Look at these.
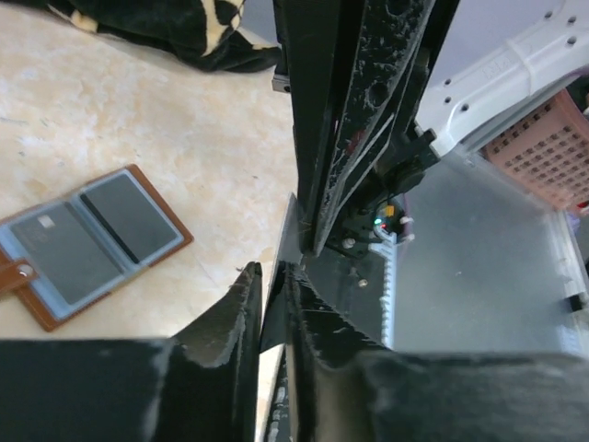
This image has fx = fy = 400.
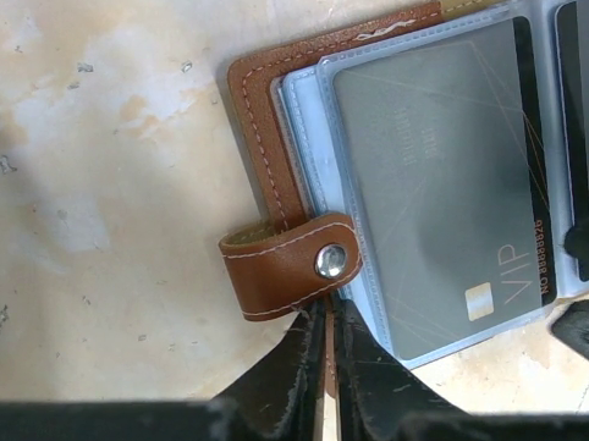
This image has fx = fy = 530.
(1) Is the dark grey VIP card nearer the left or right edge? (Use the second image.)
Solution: right
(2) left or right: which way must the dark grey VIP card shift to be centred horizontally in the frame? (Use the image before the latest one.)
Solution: right
